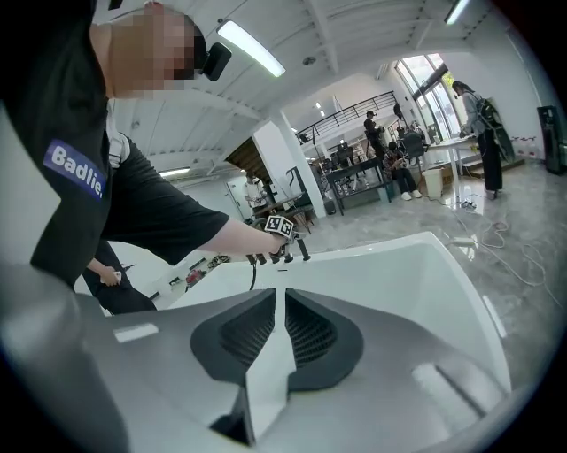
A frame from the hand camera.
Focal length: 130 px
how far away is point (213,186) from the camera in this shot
4.43 m.
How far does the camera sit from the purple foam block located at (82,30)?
I don't see a purple foam block.
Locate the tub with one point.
(398,274)
